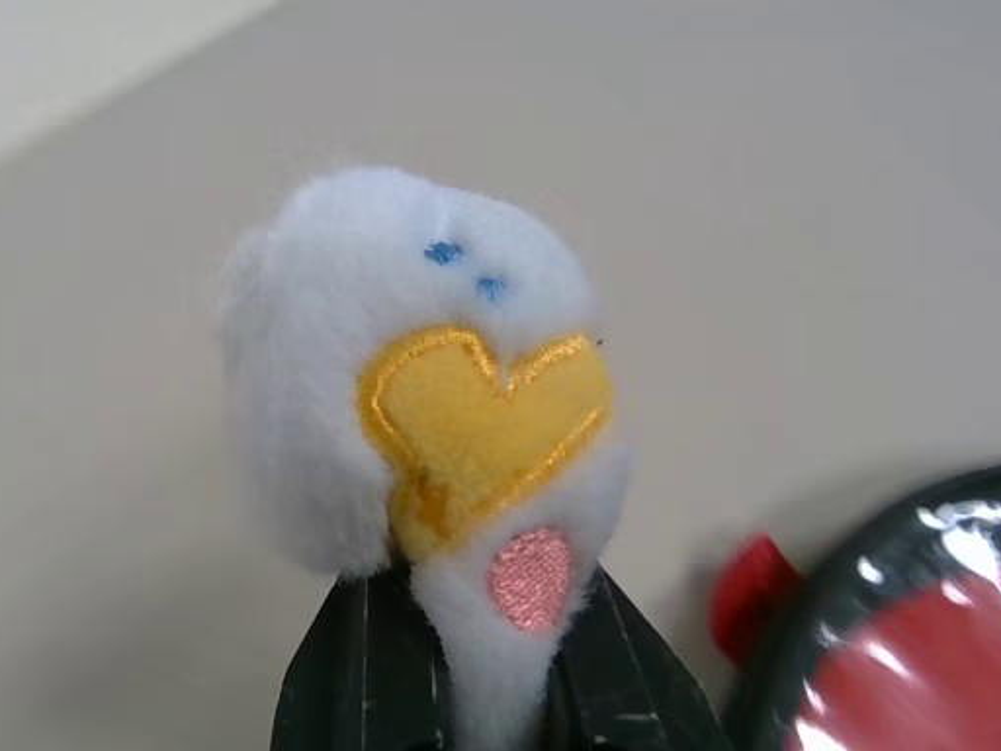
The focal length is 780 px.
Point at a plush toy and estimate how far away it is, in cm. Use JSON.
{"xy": [433, 392], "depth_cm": 7.0}
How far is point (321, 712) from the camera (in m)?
0.06
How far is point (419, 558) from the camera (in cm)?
7.0
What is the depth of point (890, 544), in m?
0.16
